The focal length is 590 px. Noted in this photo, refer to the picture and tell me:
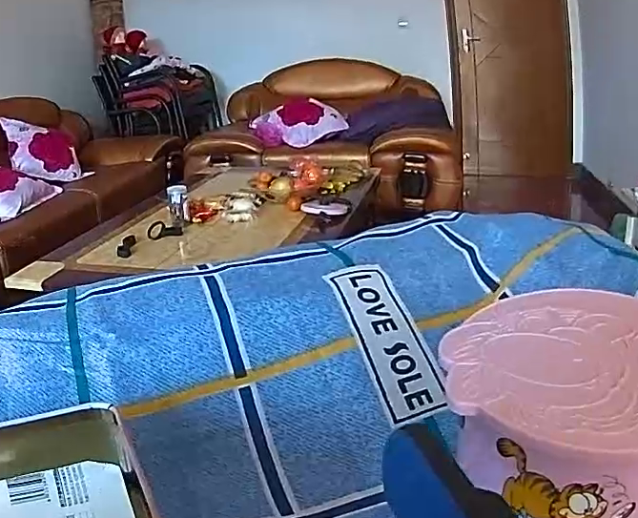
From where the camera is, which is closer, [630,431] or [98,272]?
[630,431]

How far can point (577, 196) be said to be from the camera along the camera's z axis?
11.923ft

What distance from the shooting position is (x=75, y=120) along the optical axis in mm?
3298

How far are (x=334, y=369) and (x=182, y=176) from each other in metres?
3.16

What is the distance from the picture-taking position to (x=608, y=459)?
145mm

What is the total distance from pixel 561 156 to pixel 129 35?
3.17 m

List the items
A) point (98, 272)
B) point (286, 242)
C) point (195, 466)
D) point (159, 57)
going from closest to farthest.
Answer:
point (195, 466) → point (98, 272) → point (286, 242) → point (159, 57)

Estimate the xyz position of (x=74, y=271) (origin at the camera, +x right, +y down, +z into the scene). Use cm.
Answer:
(-61.3, 3.2, 139.0)

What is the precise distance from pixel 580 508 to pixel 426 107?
3.32 m

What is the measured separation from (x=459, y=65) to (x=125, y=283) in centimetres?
396.3

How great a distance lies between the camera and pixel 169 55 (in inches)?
159.99

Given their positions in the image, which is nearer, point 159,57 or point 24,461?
point 24,461

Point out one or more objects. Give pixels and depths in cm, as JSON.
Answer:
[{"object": "pink cartoon-cat cup", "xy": [577, 433], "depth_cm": 15.2}]

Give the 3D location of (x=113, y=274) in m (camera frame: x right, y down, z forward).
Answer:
(-0.494, 0.037, 1.352)

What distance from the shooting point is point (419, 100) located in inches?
131.57

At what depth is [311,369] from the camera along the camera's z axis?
283 mm

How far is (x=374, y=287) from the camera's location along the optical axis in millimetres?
320

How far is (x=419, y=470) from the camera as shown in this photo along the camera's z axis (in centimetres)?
10.1
